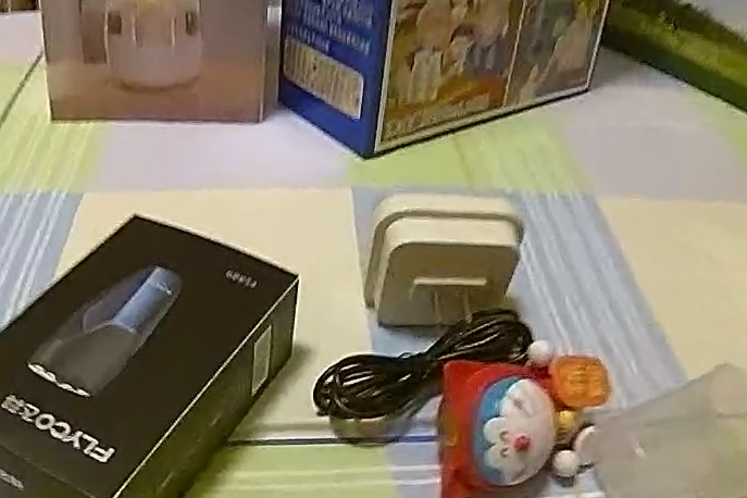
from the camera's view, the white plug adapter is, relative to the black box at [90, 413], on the right.
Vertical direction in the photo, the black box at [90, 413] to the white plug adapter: up.
